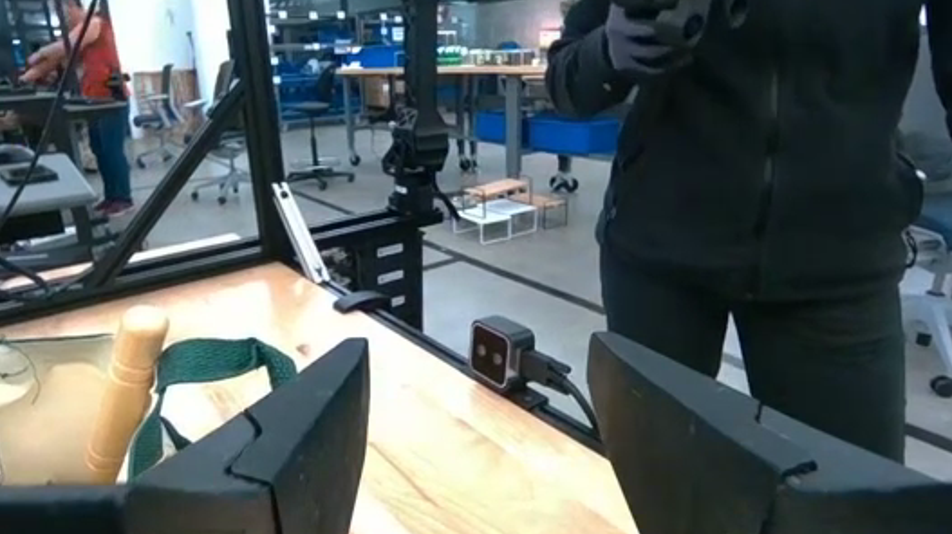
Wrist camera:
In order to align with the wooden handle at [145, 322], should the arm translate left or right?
left
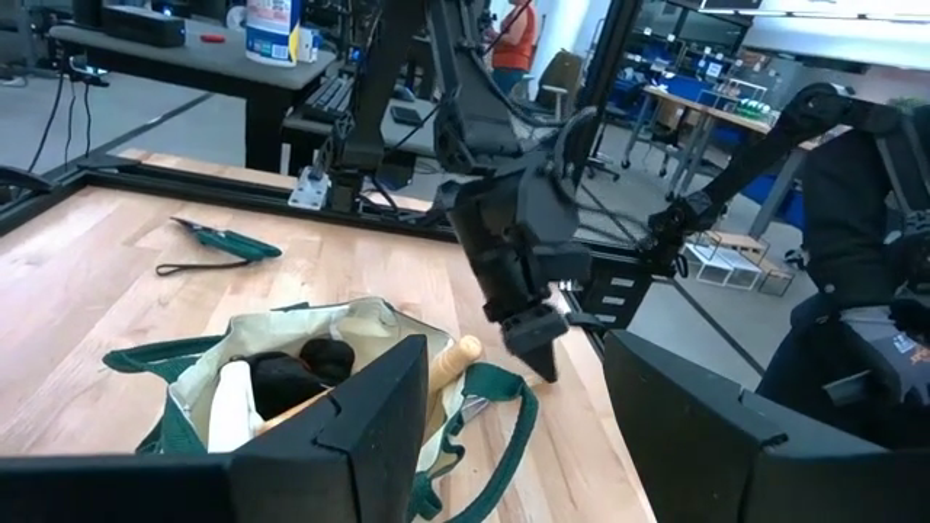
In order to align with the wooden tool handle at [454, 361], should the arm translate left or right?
left
